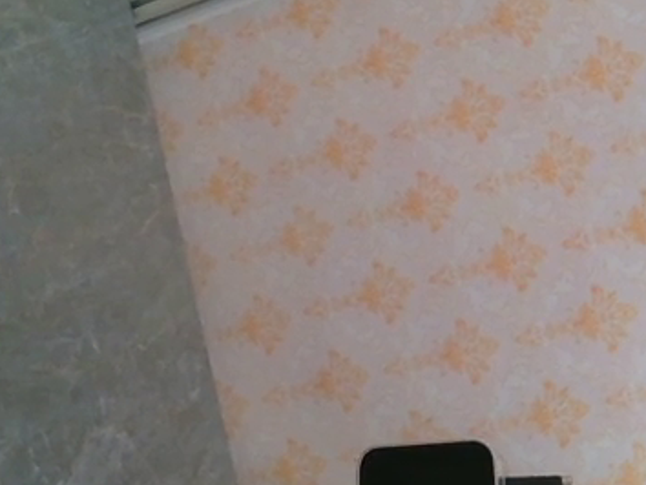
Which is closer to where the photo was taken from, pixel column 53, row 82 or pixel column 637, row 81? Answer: pixel column 53, row 82
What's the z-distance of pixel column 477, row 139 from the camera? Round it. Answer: 66 centimeters
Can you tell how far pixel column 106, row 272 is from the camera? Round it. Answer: 53 centimeters
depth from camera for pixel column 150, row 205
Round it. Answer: 62 centimeters
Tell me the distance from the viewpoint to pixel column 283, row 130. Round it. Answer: 71 centimeters
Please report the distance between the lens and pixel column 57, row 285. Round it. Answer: 47 centimeters
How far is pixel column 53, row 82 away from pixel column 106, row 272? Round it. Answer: 14 centimeters
